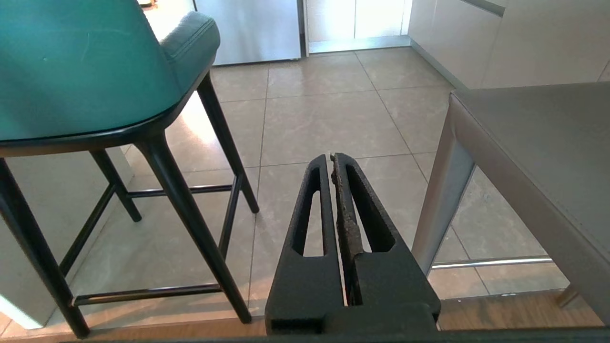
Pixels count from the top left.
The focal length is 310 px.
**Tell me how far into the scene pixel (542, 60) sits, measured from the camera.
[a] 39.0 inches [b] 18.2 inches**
a

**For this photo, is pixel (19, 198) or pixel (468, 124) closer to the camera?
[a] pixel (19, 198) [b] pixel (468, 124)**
b

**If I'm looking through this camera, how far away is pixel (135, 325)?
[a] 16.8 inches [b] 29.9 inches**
b

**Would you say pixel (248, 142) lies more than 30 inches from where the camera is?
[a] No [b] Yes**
b

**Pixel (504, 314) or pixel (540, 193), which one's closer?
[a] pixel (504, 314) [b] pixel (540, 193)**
b

